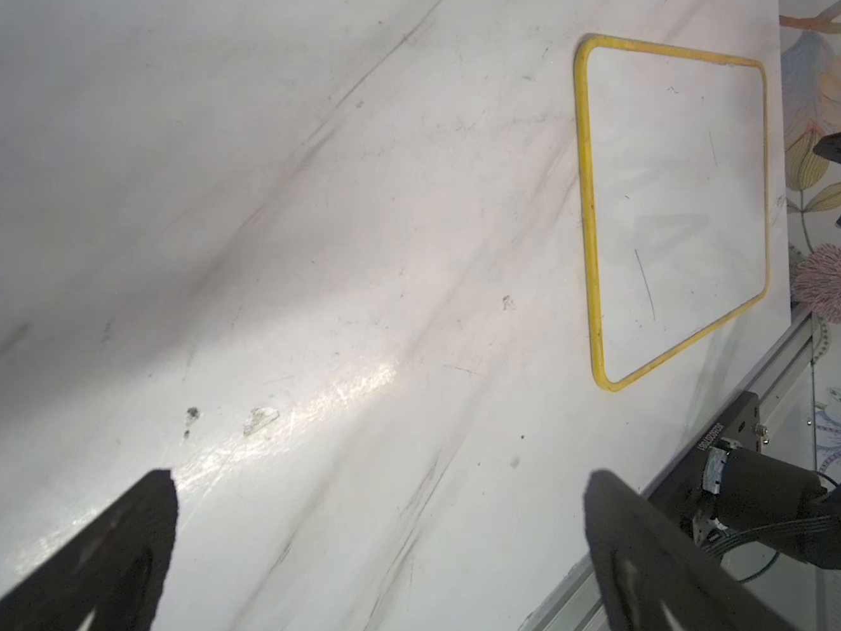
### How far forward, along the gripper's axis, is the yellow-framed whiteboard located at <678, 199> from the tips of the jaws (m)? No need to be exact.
Approximately 0.24 metres.

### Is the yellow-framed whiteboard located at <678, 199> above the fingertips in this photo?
Yes.

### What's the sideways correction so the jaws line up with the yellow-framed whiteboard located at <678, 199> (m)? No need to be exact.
Around 0.22 metres right.

